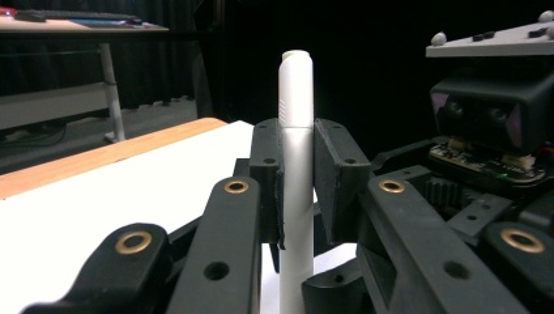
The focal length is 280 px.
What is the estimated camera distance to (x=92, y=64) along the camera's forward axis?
1.851 meters

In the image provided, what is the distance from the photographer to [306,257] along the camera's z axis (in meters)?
0.112

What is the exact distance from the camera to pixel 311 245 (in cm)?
11.2

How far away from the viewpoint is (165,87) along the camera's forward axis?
2.369 meters

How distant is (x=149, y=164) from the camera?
431 millimetres

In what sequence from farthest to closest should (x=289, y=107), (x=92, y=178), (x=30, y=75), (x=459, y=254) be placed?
(x=30, y=75)
(x=92, y=178)
(x=289, y=107)
(x=459, y=254)

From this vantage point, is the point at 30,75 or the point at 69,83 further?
the point at 69,83

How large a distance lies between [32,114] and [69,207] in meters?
1.512

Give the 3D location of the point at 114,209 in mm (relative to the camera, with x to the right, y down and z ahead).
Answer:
(-193, 62, 335)

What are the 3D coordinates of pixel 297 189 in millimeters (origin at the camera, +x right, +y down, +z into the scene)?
(7, 11, 103)

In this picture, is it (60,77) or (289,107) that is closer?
(289,107)

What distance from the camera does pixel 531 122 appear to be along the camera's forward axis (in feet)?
0.386

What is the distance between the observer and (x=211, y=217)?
0.206ft

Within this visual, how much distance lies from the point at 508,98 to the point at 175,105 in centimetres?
256.5

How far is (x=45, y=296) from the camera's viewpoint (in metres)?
0.236

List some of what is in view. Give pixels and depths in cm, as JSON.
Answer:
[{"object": "ribbed cap", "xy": [295, 89], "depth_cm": 12.5}]

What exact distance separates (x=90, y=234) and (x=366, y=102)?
0.762 meters

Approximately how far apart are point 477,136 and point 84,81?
2.247 meters
